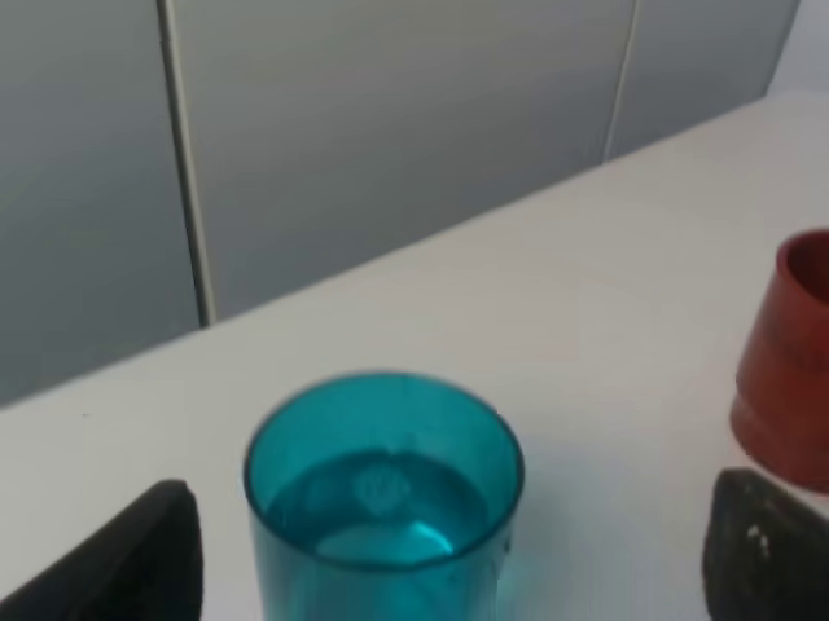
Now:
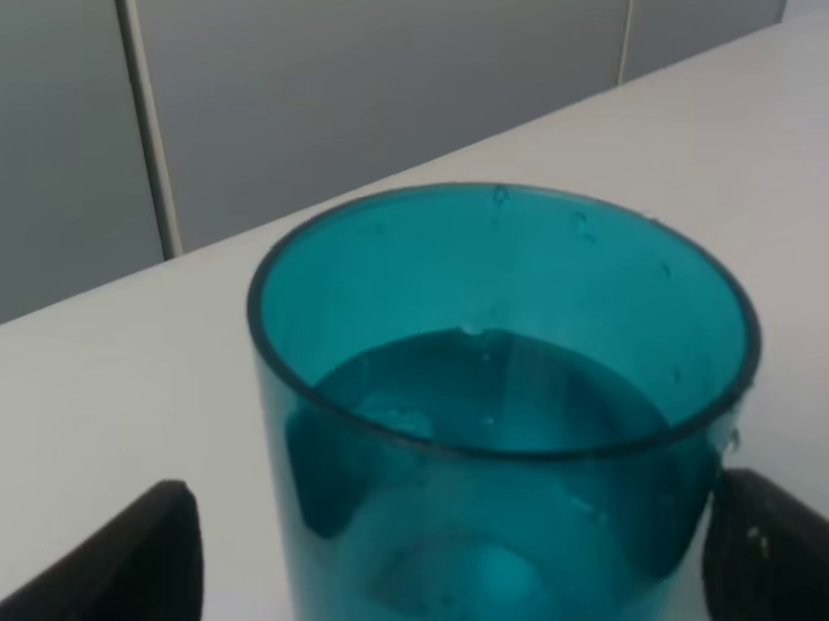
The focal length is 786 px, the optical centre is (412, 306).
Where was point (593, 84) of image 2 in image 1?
[582, 164]
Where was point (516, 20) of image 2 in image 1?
[511, 115]
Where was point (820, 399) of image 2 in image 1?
[671, 508]
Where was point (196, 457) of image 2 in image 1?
[215, 532]
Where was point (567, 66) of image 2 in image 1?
[558, 150]
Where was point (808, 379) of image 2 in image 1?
[667, 490]
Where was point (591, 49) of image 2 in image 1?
[580, 135]
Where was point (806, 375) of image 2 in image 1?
[666, 487]
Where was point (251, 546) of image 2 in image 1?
[249, 602]
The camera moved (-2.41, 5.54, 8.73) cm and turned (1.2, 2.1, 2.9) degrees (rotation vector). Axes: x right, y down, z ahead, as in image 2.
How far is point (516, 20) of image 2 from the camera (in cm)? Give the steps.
Same point in image 1: (511, 115)
Lens distortion: small
With the camera's turn undone = (511, 115) rotated by (-1.2, -2.1, -2.9) degrees = (472, 129)
Shift in y = 129 - 20 = 109 px
Pixels from centre = 129 - 306 = -177 px
Depth = (focal length × move down - pixels from centre × move ahead) / shift = (786 × 5.54 - (-177) × 8.73) / 109 = (4354.44 - (-1545.21)) / 109 = 5899.65 / 109 = 54.1 cm
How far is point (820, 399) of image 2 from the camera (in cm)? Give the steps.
Same point in image 1: (671, 508)
Lens distortion: small
With the camera's turn undone = (671, 508) rotated by (-1.2, -2.1, -2.9) degrees = (651, 511)
Shift in x = 651 - 820 = -169 px
Pixels from centre = 651 - 412 = 239 px
Depth = (focal length × move right - pixels from centre × move ahead) / shift = (786 × (-2.41) - 239 × 8.73) / (-169) = (-1894.26 - 2086.47) / (-169) = -3980.73 / (-169) = 23.6 cm
